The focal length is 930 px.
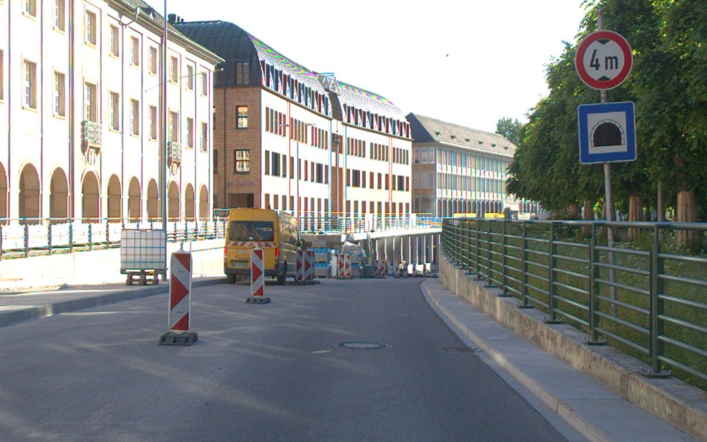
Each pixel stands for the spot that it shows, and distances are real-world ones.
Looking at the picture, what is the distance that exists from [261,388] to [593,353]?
11.0 ft

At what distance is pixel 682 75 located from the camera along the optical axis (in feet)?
73.0

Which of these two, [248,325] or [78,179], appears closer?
[248,325]

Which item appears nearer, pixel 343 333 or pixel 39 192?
pixel 343 333

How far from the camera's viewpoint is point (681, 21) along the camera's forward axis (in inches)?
889

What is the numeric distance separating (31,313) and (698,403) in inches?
467

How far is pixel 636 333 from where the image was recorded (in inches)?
374

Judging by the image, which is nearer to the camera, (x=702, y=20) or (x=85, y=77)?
(x=702, y=20)

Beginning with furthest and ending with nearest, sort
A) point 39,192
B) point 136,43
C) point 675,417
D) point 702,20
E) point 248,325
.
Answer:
point 136,43 → point 39,192 → point 702,20 → point 248,325 → point 675,417

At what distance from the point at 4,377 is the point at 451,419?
456 centimetres

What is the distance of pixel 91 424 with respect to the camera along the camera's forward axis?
7220 millimetres

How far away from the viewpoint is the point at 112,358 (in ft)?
36.0

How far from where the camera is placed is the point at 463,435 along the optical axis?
278 inches

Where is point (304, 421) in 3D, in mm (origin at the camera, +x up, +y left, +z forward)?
(-1528, 389, 7476)

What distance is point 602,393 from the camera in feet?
27.0

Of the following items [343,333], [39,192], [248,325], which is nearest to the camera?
[343,333]

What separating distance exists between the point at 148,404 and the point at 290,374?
6.94 feet

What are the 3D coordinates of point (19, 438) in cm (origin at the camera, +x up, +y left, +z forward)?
(-149, 240, 672)

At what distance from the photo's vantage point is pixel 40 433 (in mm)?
6850

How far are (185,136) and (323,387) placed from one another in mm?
57942

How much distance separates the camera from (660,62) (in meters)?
22.9

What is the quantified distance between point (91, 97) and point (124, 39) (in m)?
5.79

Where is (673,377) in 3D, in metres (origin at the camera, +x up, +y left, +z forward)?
(-1.22, -2.62, 7.68)
